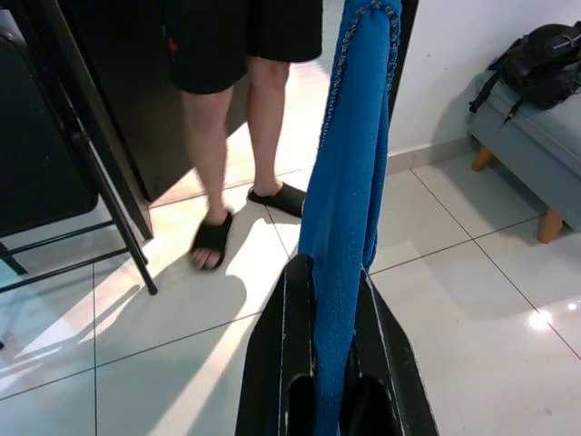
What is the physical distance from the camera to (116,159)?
0.870 metres

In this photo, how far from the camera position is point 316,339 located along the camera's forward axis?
69 mm

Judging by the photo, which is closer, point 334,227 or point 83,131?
point 334,227

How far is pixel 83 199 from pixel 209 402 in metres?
0.508

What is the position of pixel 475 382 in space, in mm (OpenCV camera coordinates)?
(411, 377, 836)

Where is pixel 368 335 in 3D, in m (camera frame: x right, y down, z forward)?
(0.014, 0.023, 0.070)

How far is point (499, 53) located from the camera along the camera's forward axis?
104.9cm

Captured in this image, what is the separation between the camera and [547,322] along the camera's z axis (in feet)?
3.028

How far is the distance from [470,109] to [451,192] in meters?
0.266

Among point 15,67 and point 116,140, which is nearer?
point 15,67

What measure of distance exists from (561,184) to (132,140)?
1.129 metres

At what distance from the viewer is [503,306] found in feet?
3.127

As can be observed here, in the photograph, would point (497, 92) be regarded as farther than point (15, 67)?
Yes

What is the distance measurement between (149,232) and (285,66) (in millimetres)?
613

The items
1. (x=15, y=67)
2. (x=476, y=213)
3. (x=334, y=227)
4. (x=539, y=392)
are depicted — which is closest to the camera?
(x=334, y=227)

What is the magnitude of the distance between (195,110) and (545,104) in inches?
33.65

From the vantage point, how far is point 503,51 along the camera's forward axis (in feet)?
3.436

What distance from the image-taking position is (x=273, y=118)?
98.9cm

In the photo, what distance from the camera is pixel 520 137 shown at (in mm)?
1026

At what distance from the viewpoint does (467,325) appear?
92.2 cm

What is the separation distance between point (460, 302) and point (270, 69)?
75.9 cm

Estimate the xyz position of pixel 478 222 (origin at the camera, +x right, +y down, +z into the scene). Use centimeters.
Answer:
(56.7, 1.6, 113.3)

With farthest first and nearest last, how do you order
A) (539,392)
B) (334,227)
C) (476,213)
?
(476,213) > (539,392) > (334,227)
